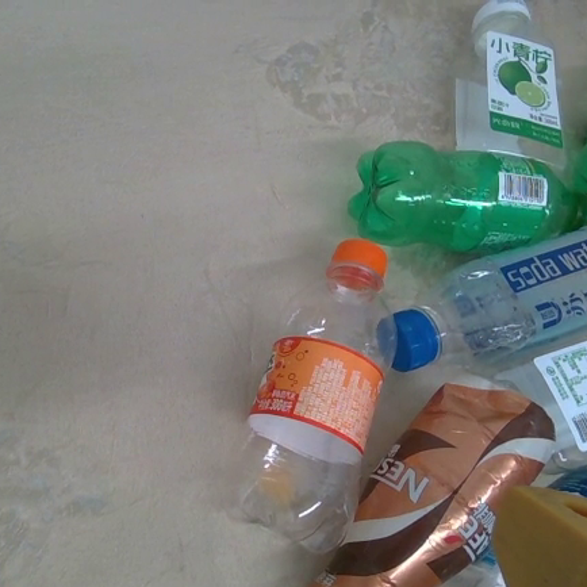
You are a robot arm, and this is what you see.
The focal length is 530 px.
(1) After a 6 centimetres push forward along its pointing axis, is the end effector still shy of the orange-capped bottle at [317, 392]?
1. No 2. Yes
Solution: 2
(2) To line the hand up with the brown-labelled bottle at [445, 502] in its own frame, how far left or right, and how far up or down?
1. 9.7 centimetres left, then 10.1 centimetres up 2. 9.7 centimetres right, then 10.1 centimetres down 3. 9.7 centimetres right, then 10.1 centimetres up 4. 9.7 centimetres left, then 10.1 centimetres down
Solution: 2
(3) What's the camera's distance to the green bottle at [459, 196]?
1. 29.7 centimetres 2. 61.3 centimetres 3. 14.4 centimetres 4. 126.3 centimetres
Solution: 1
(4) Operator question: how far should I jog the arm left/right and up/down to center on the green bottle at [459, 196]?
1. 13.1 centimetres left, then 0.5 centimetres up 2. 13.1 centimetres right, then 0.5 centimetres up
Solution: 2
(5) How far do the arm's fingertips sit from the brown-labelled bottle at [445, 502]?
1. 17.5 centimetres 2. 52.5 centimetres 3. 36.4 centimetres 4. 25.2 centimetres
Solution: 1
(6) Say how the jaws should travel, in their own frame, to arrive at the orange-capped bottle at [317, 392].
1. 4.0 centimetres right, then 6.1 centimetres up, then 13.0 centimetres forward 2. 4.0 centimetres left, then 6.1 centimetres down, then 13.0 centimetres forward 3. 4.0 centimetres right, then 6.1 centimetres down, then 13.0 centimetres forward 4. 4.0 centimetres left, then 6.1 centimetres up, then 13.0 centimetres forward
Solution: 3
